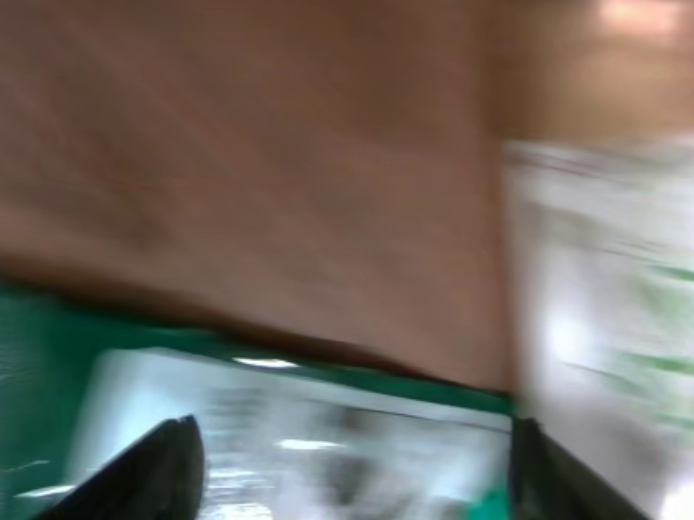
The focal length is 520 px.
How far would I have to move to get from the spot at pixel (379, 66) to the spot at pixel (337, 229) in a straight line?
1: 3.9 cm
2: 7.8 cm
1
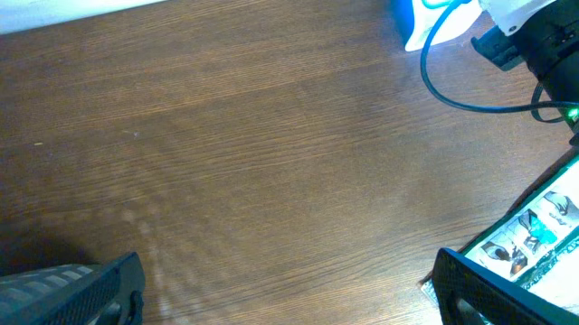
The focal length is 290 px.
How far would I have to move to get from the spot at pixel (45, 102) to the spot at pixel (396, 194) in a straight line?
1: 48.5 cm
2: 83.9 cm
1
